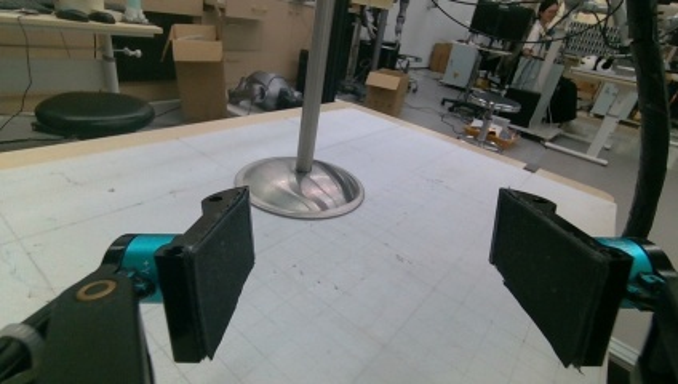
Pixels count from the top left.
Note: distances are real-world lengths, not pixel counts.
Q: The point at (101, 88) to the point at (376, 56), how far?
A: 9.2ft
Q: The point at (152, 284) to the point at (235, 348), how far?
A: 0.5ft
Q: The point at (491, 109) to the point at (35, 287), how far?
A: 8.3ft
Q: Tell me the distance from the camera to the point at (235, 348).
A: 0.7ft
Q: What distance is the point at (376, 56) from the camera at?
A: 12.5ft
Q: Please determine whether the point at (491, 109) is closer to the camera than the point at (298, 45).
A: yes
